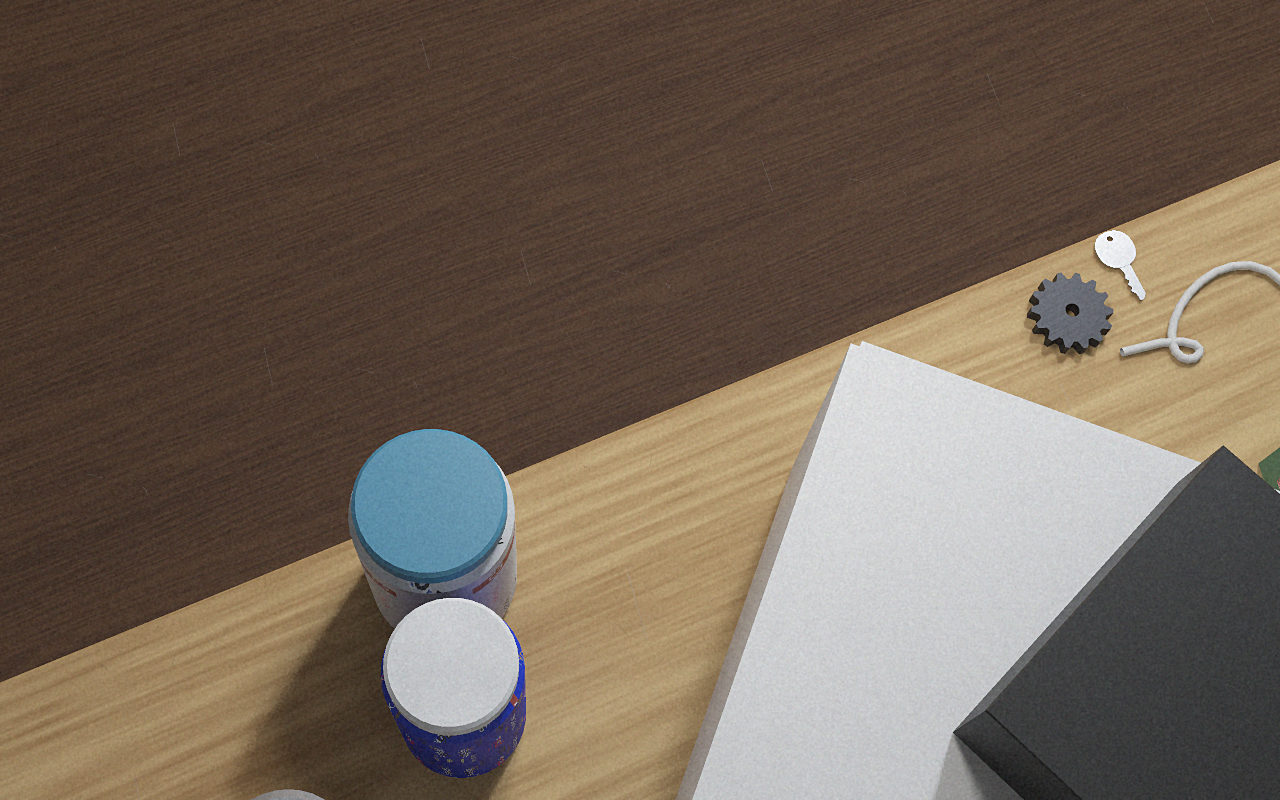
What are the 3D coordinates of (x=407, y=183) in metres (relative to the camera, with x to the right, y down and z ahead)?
(-0.275, -0.256, 1.919)

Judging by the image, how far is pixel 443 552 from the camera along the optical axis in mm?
777

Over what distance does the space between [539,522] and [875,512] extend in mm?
250

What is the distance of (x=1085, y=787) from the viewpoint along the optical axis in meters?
0.659

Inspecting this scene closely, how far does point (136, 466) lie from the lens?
1.777 metres

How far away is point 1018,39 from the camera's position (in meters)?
2.043

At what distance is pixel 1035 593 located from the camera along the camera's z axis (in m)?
0.746

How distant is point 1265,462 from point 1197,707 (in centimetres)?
34.1

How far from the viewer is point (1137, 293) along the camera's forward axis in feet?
3.322

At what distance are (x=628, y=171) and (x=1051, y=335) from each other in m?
1.016

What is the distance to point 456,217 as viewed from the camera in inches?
75.10

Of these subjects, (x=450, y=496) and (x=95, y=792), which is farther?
(x=95, y=792)

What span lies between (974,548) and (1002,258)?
4.054 ft

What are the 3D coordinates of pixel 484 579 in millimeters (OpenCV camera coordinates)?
(-77, 89, 804)

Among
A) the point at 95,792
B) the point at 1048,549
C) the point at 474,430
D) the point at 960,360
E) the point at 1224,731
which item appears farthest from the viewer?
the point at 474,430

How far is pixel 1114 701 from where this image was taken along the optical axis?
0.673m

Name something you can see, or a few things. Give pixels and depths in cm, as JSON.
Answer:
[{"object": "key", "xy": [1119, 258], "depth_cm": 102.0}, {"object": "jar", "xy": [434, 524], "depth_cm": 78.1}]

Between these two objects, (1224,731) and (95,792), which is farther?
(95,792)
